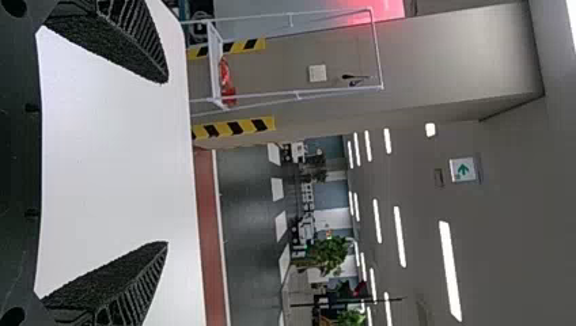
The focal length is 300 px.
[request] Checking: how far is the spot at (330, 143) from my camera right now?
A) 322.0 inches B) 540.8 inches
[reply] A
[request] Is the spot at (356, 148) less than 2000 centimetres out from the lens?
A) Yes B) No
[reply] A
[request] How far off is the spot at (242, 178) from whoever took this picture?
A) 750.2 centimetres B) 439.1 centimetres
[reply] B
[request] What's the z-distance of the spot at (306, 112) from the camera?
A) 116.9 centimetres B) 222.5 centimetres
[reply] B
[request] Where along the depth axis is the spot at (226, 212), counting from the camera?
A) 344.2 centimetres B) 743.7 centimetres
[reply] A
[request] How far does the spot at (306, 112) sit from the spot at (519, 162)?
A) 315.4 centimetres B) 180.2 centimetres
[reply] B
